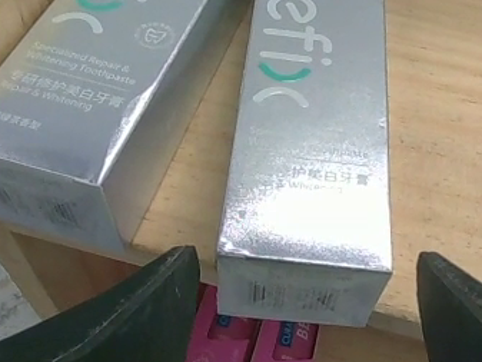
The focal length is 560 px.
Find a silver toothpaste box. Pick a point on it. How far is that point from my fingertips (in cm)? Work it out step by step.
Where the fingertips would meet: at (305, 262), depth ≈ 14.9 cm
Silver toothpaste box: at (66, 145), depth ≈ 14.3 cm
Ahead = object depth − fingertip depth = 14.3 − 14.9 = -0.6 cm
Right of the fingertips ≈ -6.1 cm
Down from the fingertips ≈ -3.0 cm
Total distance = √(ahead² + right² + down²) = √((-0.6)² + (-6.1)² + (-3.0)²) = 6.8 cm
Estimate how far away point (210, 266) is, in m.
0.171
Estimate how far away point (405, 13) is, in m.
0.247
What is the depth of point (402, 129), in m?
0.209
